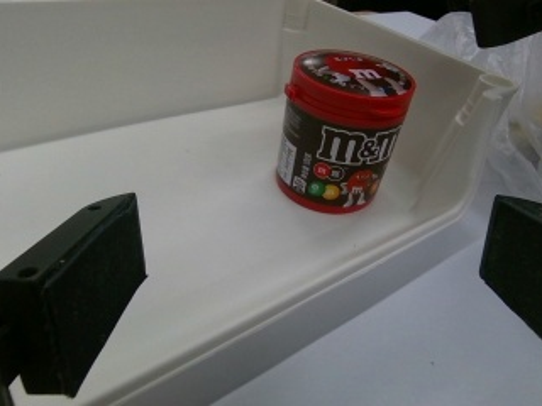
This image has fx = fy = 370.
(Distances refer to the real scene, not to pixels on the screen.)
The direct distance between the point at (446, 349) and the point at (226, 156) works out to seventeen centimetres.
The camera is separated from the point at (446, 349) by sixteen centimetres.
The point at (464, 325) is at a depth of seventeen centimetres.
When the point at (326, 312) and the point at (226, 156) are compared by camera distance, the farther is the point at (226, 156).
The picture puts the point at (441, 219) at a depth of eighteen centimetres.
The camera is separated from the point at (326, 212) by twenty-one centimetres.
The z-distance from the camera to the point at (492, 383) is fifteen centimetres.
